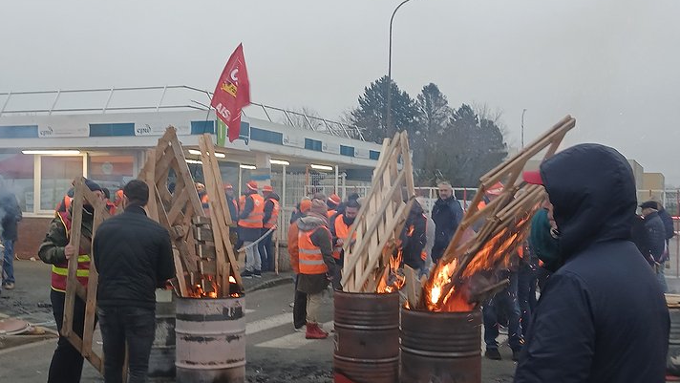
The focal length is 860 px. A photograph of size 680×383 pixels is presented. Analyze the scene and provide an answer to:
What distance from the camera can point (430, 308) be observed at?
696 cm

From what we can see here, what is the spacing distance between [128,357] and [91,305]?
79 cm

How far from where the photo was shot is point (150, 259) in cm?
659

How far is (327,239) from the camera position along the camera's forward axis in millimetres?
10875

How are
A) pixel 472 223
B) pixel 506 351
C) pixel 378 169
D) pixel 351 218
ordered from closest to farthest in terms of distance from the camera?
pixel 472 223, pixel 378 169, pixel 506 351, pixel 351 218

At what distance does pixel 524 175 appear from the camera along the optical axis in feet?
23.5

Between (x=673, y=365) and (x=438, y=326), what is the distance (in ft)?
7.11

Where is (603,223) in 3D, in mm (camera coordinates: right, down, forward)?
(839, 105, 2787)

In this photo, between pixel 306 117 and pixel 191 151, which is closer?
pixel 191 151

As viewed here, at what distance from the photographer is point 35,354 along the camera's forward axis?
10069 millimetres

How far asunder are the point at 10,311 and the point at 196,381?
19.9ft

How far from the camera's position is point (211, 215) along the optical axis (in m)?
8.20

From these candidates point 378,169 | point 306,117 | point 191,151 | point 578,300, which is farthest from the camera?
point 306,117

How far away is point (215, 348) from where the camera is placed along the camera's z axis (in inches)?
299

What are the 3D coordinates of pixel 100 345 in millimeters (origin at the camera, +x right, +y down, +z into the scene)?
(-3107, 1996, 10955)

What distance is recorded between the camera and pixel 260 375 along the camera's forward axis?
8.99m

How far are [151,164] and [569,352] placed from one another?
245 inches

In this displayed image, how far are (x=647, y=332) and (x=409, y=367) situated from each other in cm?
417

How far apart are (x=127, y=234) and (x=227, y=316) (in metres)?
1.49

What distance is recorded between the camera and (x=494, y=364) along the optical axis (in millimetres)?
9991

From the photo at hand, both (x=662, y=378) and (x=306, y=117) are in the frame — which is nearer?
(x=662, y=378)

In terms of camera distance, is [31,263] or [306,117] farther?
[306,117]

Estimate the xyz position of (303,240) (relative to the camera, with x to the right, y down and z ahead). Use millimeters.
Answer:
(-481, 634, 11125)
